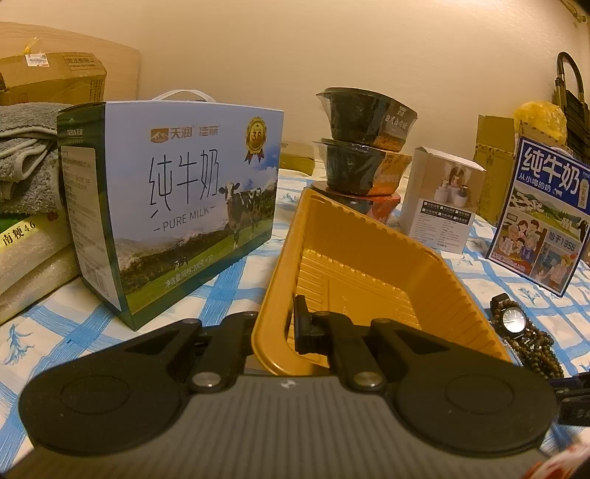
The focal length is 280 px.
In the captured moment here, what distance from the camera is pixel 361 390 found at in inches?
2.19

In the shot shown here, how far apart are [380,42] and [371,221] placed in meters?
1.137

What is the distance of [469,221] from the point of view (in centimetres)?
46.1

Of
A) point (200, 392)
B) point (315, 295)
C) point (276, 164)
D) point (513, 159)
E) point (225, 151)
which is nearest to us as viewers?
point (200, 392)

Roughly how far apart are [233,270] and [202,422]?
0.994 feet

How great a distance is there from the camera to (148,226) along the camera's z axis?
21.4cm

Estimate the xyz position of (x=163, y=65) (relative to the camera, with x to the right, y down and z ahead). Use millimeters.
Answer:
(-607, -831, 1076)

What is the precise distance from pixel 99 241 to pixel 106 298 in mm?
69

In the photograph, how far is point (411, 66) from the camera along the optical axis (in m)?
1.026

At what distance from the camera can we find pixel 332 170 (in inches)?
18.12

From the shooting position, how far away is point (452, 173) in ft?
1.443

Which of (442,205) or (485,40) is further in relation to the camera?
(485,40)

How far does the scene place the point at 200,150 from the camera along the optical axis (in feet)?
0.801

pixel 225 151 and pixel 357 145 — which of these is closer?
pixel 225 151

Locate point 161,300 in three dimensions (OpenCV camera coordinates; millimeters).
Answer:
(-124, 67, 248)

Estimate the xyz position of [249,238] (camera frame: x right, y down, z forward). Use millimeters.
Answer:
(-50, 7, 377)

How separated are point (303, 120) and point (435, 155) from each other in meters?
0.852

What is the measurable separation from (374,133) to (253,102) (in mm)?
918

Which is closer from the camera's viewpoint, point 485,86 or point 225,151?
point 225,151

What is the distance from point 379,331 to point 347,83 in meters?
1.262

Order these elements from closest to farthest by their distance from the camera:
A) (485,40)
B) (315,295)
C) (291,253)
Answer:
1. (291,253)
2. (315,295)
3. (485,40)

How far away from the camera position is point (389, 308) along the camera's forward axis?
0.281 meters

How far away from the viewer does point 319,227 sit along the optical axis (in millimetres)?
334
